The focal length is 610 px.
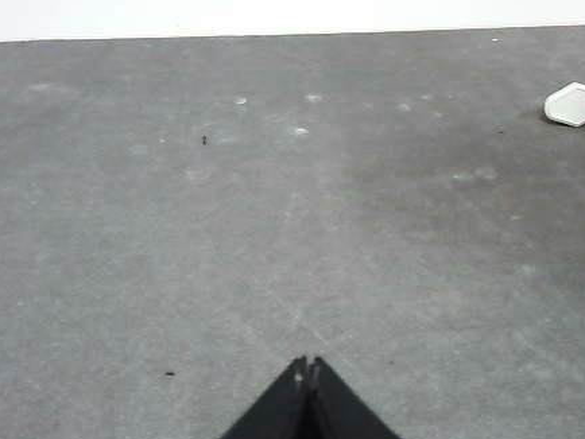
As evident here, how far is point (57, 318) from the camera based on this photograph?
306 mm

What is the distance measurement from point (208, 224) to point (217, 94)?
0.704ft

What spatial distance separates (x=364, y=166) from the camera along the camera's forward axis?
442 millimetres

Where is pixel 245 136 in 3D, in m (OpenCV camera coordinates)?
(-0.036, -0.065, 0.487)

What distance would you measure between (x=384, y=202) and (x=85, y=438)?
231 millimetres

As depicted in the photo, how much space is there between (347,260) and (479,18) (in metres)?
0.50

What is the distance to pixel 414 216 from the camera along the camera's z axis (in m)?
0.38

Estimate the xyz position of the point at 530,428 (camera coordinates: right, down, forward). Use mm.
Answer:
(97, 86, 244)

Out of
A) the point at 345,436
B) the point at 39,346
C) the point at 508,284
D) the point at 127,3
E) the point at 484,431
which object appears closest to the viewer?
the point at 345,436

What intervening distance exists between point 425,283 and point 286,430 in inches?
9.53

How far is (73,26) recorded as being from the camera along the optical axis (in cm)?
69.8

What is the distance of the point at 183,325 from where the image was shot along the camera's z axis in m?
0.30

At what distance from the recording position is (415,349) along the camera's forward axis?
0.933 ft

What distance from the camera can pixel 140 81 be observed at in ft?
1.93

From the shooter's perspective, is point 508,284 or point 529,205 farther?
point 529,205

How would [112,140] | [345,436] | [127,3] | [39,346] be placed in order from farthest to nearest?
1. [127,3]
2. [112,140]
3. [39,346]
4. [345,436]

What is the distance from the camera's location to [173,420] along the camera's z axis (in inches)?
9.88

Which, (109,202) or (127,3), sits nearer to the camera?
(109,202)

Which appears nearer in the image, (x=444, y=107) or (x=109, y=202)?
(x=109, y=202)

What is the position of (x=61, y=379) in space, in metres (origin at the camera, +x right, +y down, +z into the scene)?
(-0.103, 0.071, 0.272)

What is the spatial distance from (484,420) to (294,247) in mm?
150

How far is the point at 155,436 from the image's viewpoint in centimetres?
24.5

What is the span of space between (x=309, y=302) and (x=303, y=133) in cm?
20.6
